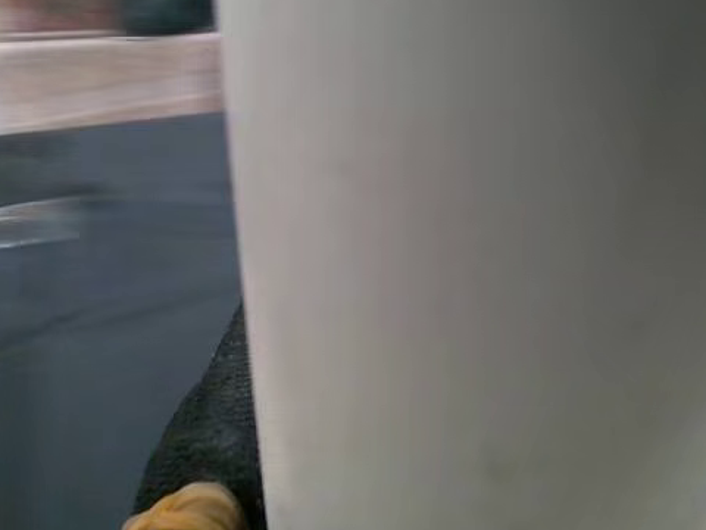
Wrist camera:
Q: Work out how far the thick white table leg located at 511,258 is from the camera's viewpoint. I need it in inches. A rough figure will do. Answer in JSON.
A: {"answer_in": 2}
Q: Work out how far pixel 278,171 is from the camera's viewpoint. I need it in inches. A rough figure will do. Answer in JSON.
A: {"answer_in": 2}
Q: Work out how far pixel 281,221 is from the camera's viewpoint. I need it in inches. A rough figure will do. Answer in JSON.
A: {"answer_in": 2}
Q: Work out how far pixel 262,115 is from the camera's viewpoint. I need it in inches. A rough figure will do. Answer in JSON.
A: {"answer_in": 2}
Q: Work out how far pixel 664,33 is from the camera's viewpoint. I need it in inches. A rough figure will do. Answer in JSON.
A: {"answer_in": 2}
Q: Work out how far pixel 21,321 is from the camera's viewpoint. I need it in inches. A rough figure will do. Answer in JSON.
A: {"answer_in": 10}
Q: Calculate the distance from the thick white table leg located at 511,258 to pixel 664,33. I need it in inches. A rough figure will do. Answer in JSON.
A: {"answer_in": 1}
